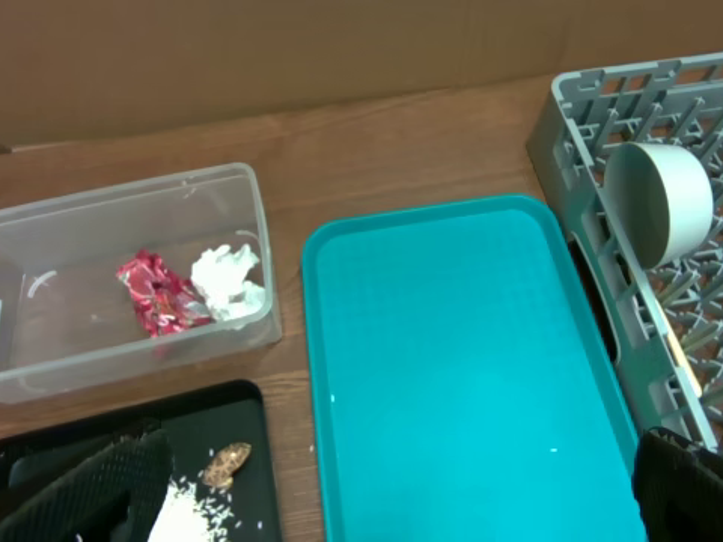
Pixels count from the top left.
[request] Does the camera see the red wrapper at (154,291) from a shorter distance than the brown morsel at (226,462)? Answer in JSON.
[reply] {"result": false}
